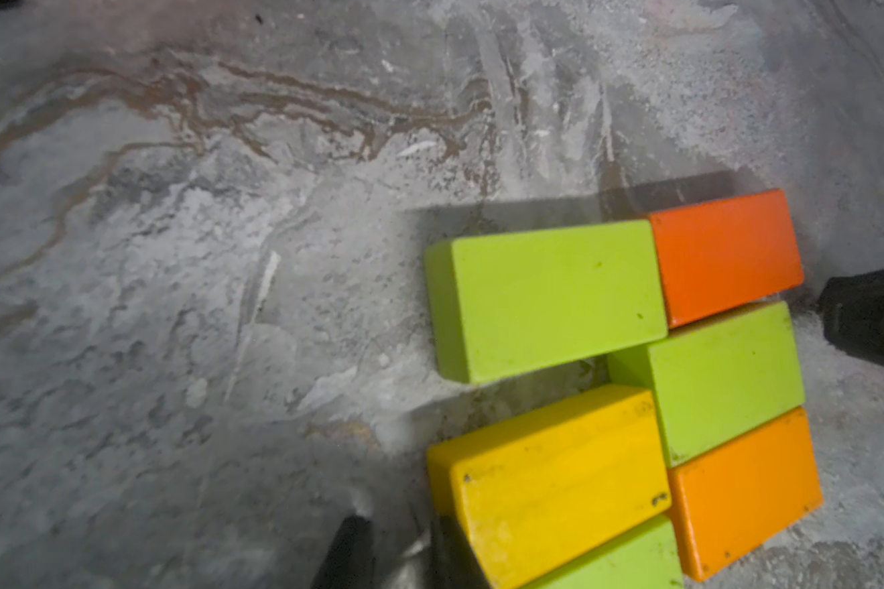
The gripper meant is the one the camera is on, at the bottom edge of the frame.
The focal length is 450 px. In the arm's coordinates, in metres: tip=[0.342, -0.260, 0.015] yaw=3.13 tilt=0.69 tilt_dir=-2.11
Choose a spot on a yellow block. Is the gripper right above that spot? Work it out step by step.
Yellow block: pixel (555, 479)
Going straight down, the gripper lands at: (394, 534)
Offset right in the image: about 0.033 m
Offset up in the image: about 0.011 m
Image right, in the arm's axes = (cos(yaw), sin(yaw)) = (cos(3.13), sin(3.13)) = (-1.000, 0.012)
Image up, in the arm's axes = (-sin(yaw), cos(yaw)) = (-0.012, -1.000)
Move = offset right * image right + offset up * image up = 0.033 * (-1.000, 0.012) + 0.011 * (-0.012, -1.000) = (-0.033, -0.011) m
Goal = tip + move = (0.342, -0.260) + (-0.033, -0.011) = (0.309, -0.271) m
Distance to move = sqrt((-0.033)^2 + (-0.011)^2) = 0.035 m
Lined up (within 0.02 m)? 0.035 >= 0.02, so no
